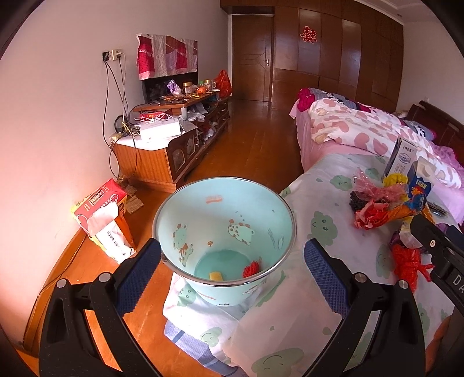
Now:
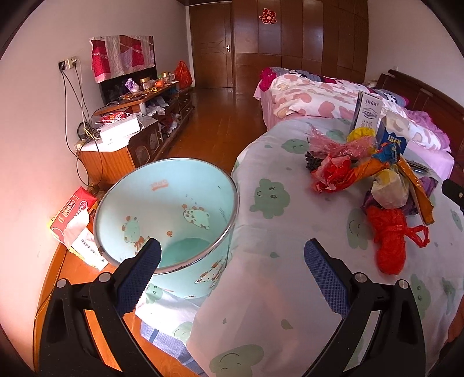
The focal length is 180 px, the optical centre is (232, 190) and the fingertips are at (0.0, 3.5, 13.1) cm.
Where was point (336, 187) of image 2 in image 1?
[372, 226]
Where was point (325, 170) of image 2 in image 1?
[366, 211]
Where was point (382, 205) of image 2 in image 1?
[405, 245]
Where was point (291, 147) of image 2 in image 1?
[337, 183]
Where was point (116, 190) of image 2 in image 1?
[174, 198]
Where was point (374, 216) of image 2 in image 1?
[398, 252]
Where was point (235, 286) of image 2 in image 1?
[288, 299]
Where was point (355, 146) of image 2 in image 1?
[391, 191]
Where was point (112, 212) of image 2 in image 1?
[168, 219]
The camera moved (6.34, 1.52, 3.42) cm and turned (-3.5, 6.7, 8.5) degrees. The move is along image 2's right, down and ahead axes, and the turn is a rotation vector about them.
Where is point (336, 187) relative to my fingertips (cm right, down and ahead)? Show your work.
Same point in image 1: (372, 226)
Lens distortion: too large to triangulate
Depth by eye ~ 21.6 cm
Right of the camera ~ 14.3 cm
Down from the camera ~ -0.4 cm
From the fingertips = (right, down, depth) - fingertips = (14.3, -0.4, 21.6) - (0.0, 3.5, 13.1) = (14.3, -3.9, 8.5) cm
If I closed now, would that point be between the fingertips? no
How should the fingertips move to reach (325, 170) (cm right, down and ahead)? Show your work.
Same point in image 1: (366, 211)
Lens distortion: too large to triangulate
Depth by eye ~ 20.4 cm
Right of the camera ~ 11.8 cm
Down from the camera ~ -2.6 cm
From the fingertips = (right, down, depth) - fingertips = (11.8, -2.6, 20.4) - (0.0, 3.5, 13.1) = (11.8, -6.1, 7.3) cm
If I closed now, would that point be between the fingertips? no
